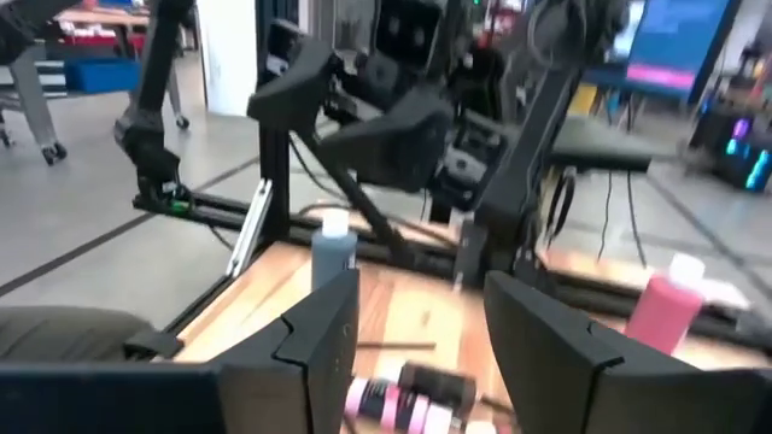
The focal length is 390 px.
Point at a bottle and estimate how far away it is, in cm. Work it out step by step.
Pixel: (333, 240)
Opposite edges: (311, 249), (355, 249)
Span in pixels = 355 - 311 = 44 px
Real span ≈ 4.6 cm
Depth = focal length * real span / span in pixels = 390 * 4.6 / 44 = 40.8 cm
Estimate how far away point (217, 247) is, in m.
2.07
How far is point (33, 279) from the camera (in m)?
1.70
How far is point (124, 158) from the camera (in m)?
3.00
